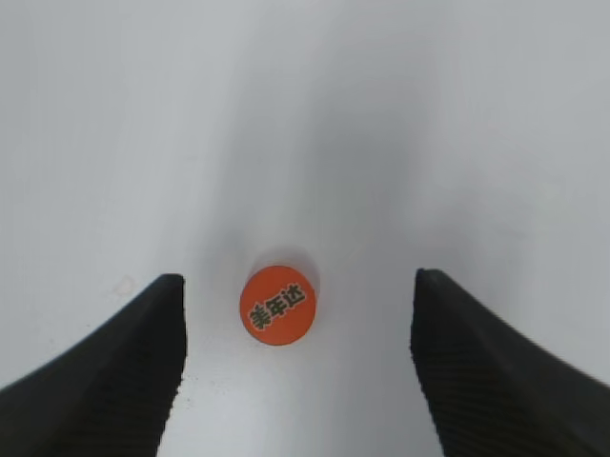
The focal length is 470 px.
What is the lateral distance, with direction, from the gripper tips to the orange cap, in inches? Tell me briefly. -> It comes to 0.3 in left.
At what distance from the camera does the orange cap appear, in inches? Tell me briefly. -> Estimated at 6.8 in.
